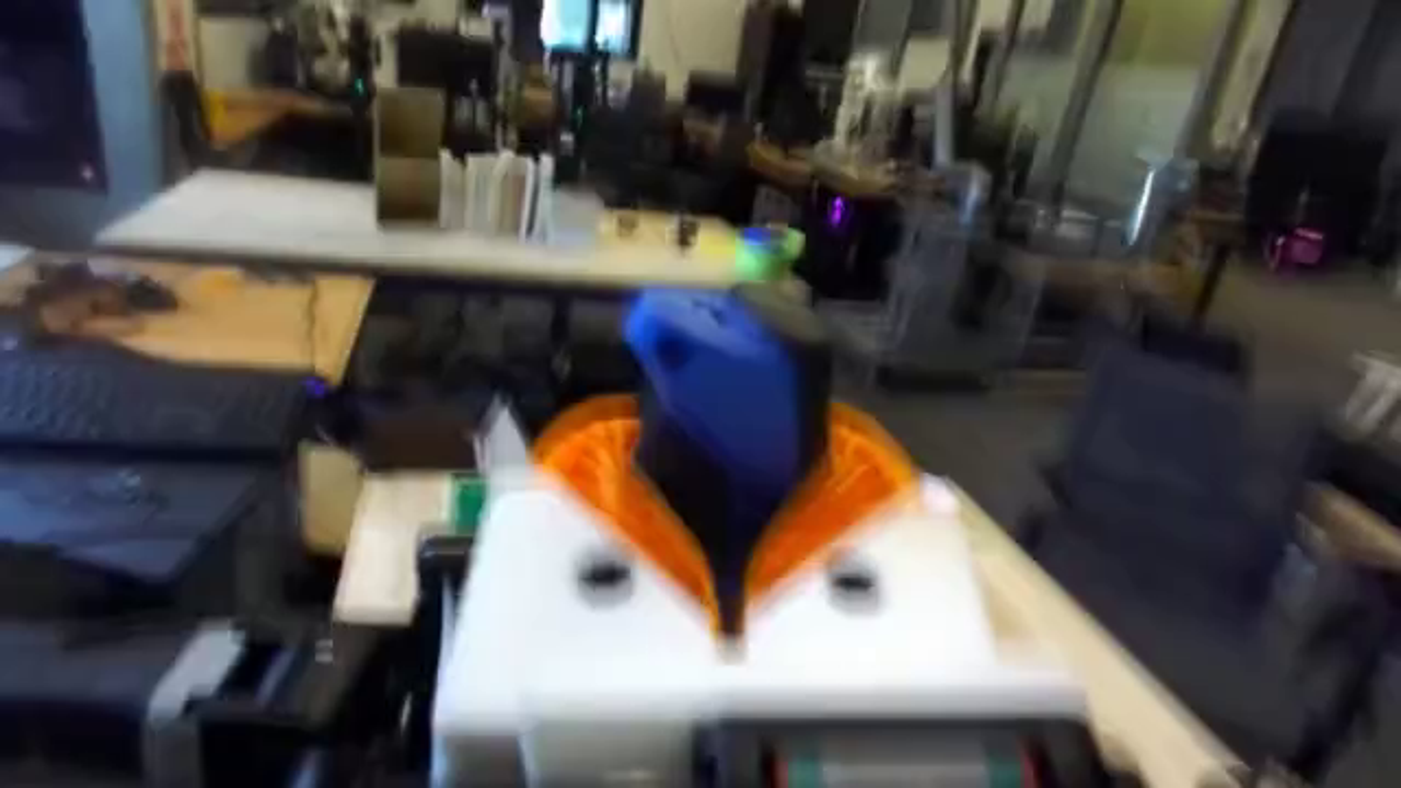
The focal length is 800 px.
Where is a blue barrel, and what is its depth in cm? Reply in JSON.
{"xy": [719, 406], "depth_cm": 16.9}
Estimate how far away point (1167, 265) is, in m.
3.956
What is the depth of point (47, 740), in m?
0.340
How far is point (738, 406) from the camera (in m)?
0.169
